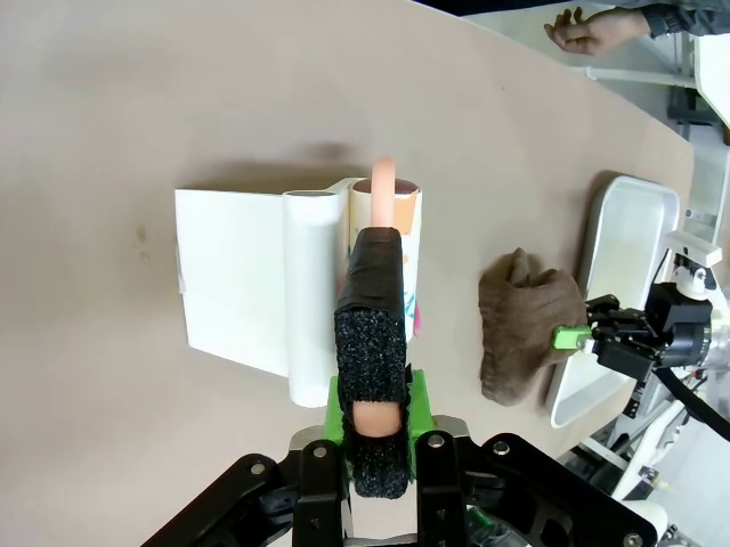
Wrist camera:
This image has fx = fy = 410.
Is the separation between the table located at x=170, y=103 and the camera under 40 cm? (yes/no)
Yes
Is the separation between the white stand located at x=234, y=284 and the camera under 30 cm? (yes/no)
Yes
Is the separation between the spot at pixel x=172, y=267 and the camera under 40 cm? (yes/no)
Yes
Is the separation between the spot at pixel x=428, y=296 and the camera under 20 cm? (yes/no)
No
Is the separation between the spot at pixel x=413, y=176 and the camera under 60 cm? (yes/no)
Yes
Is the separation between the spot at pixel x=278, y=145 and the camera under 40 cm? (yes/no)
Yes
